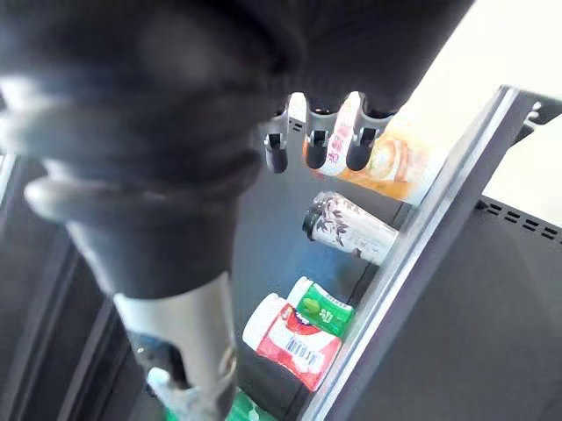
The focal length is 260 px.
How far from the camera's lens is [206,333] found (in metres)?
0.07

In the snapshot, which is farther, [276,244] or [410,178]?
[276,244]

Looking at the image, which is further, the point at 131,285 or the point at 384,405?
the point at 384,405

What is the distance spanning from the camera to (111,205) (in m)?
0.05

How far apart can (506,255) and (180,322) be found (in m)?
0.49

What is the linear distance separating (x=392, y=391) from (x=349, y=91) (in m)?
0.51

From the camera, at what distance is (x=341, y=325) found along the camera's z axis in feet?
1.20

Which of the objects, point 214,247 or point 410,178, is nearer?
point 214,247

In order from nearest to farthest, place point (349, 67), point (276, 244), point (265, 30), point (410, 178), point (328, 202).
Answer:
point (265, 30) < point (349, 67) < point (410, 178) < point (328, 202) < point (276, 244)

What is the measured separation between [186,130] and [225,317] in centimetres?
5.1

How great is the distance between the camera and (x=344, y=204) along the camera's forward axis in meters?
0.41

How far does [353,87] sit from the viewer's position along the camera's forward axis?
82 mm

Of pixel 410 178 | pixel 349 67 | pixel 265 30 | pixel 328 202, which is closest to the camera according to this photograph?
pixel 265 30

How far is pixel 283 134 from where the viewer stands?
0.17 metres

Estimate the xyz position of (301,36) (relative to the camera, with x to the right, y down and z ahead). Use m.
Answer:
(0.006, -0.039, 0.056)

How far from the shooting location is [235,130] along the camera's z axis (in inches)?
2.18

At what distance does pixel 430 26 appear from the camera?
61 millimetres

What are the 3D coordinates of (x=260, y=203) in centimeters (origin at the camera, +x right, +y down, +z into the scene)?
(-2.7, -3.4, 53.5)

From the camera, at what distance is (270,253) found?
526mm

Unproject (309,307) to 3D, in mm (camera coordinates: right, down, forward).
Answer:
(51, 125, 380)

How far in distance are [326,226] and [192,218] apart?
358mm

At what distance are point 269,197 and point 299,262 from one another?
14.1cm
